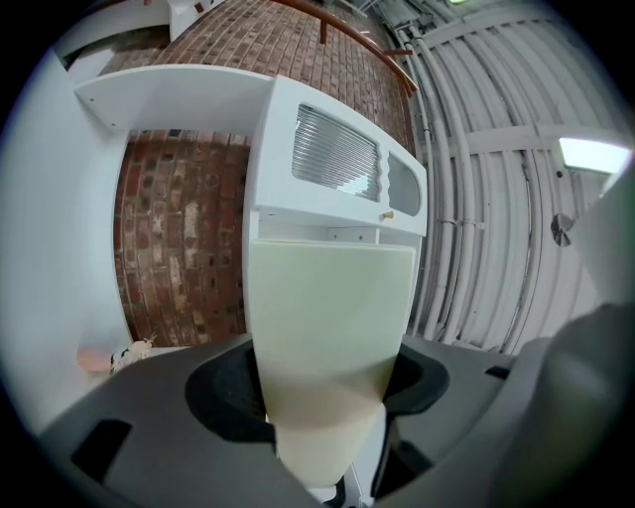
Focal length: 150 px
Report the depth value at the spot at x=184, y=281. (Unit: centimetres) about 41.0 cm
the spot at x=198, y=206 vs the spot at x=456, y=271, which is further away the spot at x=456, y=271
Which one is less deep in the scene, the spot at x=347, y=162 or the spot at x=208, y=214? the spot at x=347, y=162
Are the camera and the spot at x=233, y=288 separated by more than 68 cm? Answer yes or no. no
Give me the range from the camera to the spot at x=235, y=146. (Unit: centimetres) about 43.5 cm
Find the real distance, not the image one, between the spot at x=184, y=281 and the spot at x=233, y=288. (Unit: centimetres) about 18.0 cm
